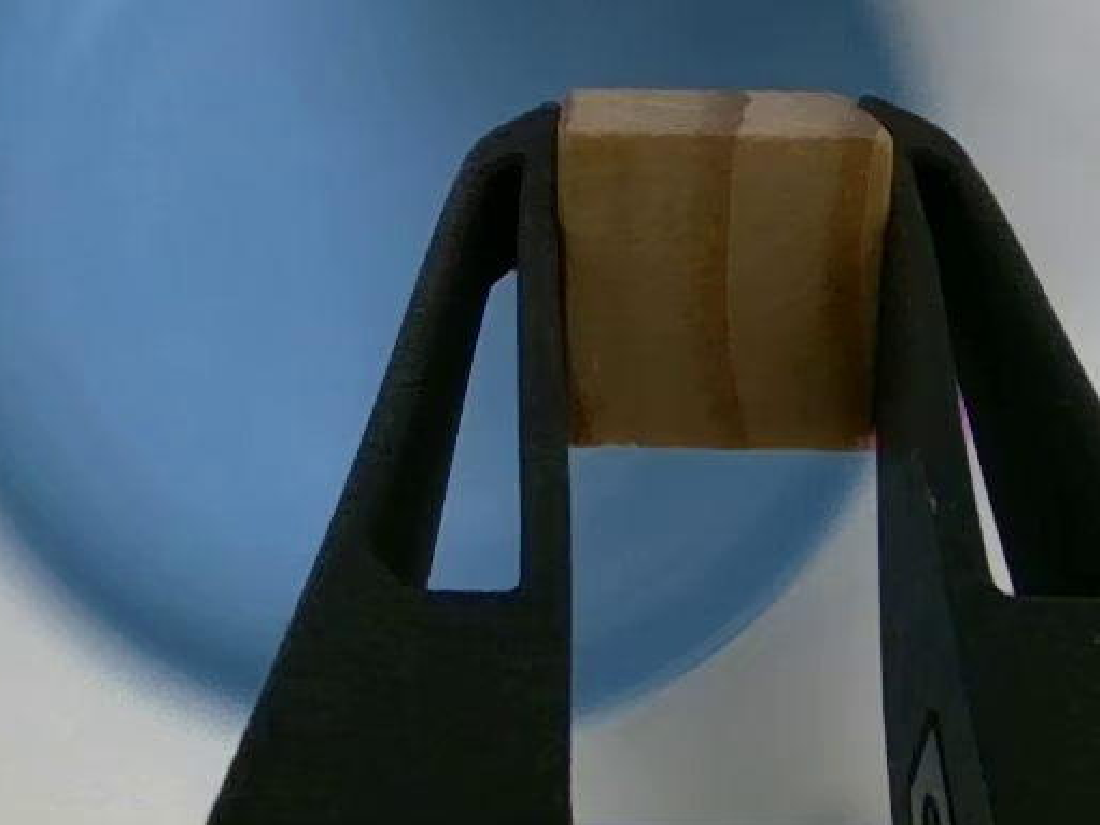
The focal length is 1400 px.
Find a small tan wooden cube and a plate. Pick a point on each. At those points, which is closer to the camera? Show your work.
Small tan wooden cube: pixel (722, 268), depth ≈ 11.5 cm
Plate: pixel (201, 145), depth ≈ 28.7 cm
Depths: 11.5 < 28.7
Closer: small tan wooden cube
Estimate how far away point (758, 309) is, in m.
0.116
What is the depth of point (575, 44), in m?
0.281
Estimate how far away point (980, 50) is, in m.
0.273
